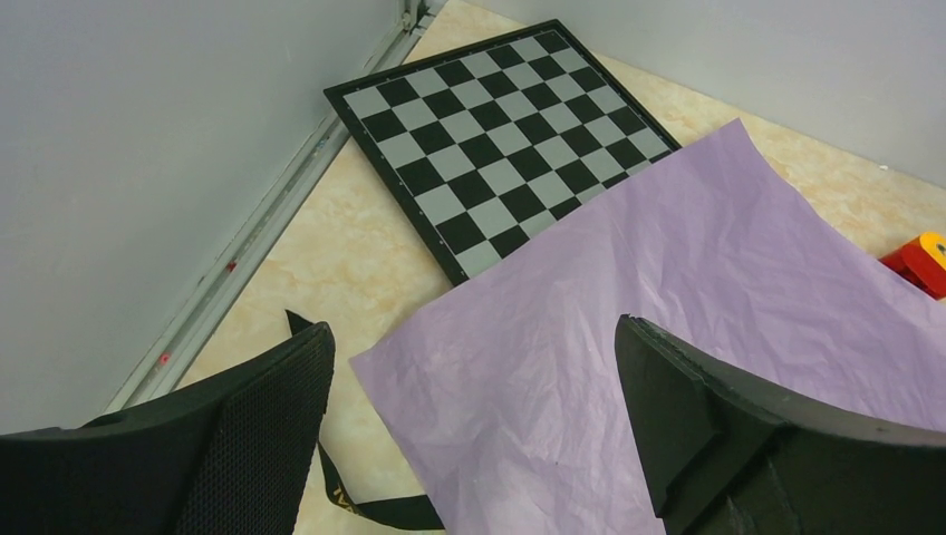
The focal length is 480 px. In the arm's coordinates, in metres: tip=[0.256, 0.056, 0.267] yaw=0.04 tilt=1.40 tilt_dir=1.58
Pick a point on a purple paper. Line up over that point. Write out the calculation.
Purple paper: pixel (697, 250)
Where the gripper would land: (427, 457)
Offset right in the picture ≈ 0.257 m
Offset up in the picture ≈ 0.197 m
Picture right, in the arm's axes = (cos(yaw), sin(yaw)) = (cos(0.04), sin(0.04)) = (0.999, 0.040)
Picture up, in the arm's axes = (-sin(yaw), cos(yaw)) = (-0.040, 0.999)
Move = offset right × picture right + offset up × picture up = 0.257 × (0.999, 0.040) + 0.197 × (-0.040, 0.999) = (0.249, 0.207) m
New position = tip + move = (0.256, 0.056) + (0.249, 0.207) = (0.505, 0.263) m
Length of the move = √(0.249² + 0.207²) = 0.324 m
Already lined up (within 0.02 m)? 0.324 ≥ 0.02, so no
